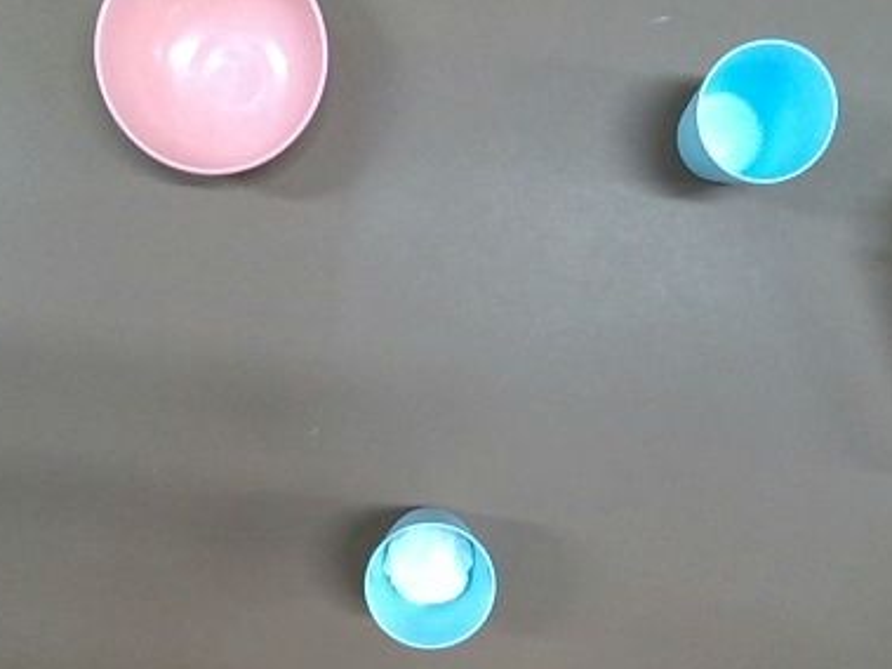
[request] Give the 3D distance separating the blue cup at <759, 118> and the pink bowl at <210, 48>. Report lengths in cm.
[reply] As the crow flies, the blue cup at <759, 118> to the pink bowl at <210, 48> is 34 centimeters.
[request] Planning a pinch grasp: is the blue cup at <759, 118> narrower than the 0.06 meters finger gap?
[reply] No
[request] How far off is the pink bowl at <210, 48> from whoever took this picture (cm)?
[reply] The depth of the pink bowl at <210, 48> is 55 centimeters.
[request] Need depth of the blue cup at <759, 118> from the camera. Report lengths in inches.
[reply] From where the picture was taken, the blue cup at <759, 118> is about 22 inches away.
